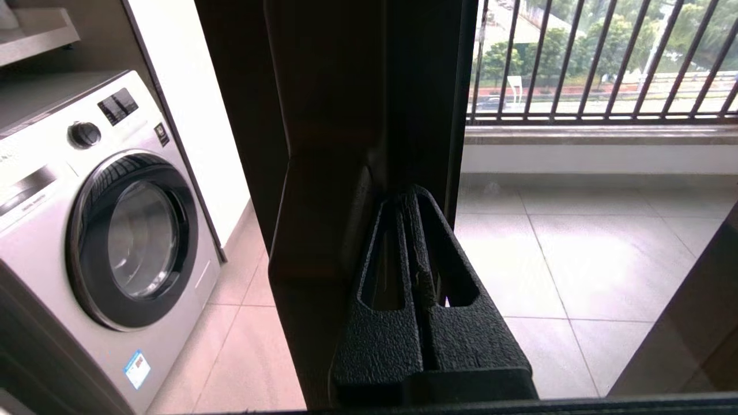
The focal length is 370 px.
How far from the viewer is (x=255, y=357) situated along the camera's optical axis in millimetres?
1163

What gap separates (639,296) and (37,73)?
198.4cm

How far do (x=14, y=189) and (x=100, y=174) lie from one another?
15.8cm

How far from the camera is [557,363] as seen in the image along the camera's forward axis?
1134mm

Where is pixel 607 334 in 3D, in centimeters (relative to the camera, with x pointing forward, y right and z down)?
(119.5, 76.7, 40.9)

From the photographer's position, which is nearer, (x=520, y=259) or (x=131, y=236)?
(x=131, y=236)

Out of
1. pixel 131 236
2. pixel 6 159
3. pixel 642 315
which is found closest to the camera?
pixel 6 159

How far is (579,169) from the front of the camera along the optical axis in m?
1.683

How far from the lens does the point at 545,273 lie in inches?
54.26

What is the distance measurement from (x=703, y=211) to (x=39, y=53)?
2.386 m

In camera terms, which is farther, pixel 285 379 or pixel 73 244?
pixel 285 379

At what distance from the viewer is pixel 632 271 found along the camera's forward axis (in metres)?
1.370

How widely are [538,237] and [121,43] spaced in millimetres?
1551

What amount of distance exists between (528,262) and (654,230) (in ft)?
1.895

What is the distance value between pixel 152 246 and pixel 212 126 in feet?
1.757

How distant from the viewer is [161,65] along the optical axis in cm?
103.9

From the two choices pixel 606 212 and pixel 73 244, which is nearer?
pixel 73 244

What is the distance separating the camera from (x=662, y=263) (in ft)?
4.553

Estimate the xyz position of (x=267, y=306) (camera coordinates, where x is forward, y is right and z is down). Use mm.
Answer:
(1296, -368, 341)

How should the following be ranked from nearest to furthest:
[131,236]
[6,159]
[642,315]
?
[6,159] → [131,236] → [642,315]

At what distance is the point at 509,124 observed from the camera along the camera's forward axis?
1.725 m

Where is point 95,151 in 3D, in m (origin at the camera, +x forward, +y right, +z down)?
(0.799, -0.605, -0.125)

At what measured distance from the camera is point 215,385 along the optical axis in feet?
3.620
